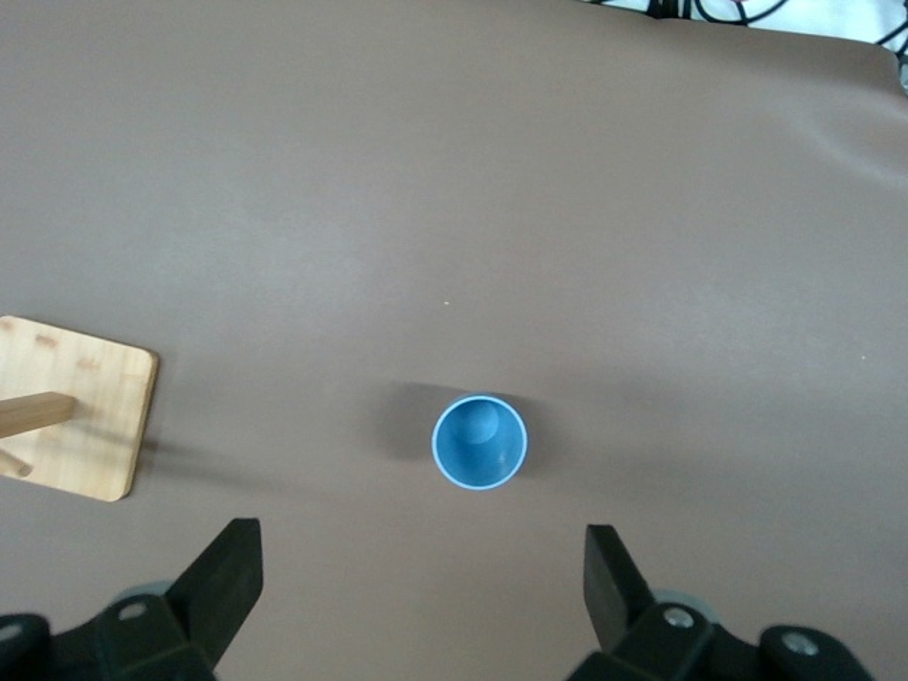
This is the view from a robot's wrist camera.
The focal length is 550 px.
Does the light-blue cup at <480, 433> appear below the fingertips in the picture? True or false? false
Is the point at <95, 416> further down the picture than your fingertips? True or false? false
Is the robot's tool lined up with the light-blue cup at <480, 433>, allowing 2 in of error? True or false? false
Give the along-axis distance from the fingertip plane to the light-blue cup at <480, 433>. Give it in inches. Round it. 15
